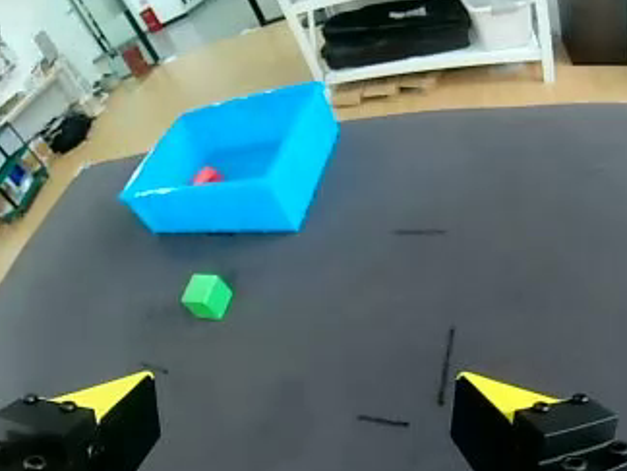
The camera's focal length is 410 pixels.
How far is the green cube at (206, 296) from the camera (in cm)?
37.8
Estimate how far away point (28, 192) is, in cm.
315.1
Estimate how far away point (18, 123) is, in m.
3.463
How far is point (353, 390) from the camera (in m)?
0.277
